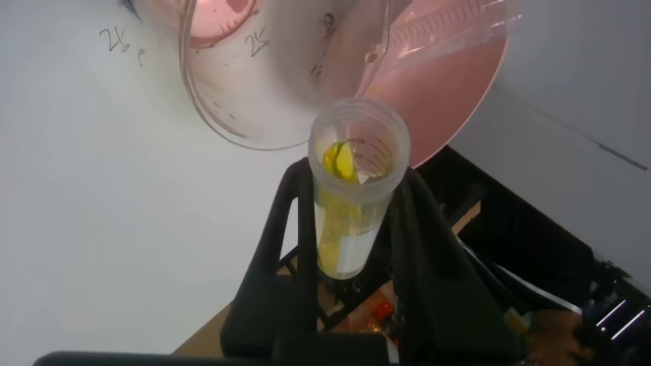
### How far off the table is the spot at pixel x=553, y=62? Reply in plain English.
Its height is 0.072 metres.

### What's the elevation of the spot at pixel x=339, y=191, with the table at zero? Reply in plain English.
Its height is 0.145 metres.

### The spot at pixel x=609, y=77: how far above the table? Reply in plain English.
Its height is 0.120 metres.

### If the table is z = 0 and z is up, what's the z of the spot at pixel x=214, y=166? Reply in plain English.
Its height is 0.000 metres.

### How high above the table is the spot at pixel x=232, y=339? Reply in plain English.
Its height is 0.171 metres.

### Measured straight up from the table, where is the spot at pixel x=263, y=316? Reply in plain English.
It's 0.170 metres up.

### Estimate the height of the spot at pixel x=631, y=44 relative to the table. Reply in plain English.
It's 0.124 metres up.

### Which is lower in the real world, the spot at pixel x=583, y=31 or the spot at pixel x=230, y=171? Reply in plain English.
It's the spot at pixel x=230, y=171.

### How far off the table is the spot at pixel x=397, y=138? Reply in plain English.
Its height is 0.143 metres.

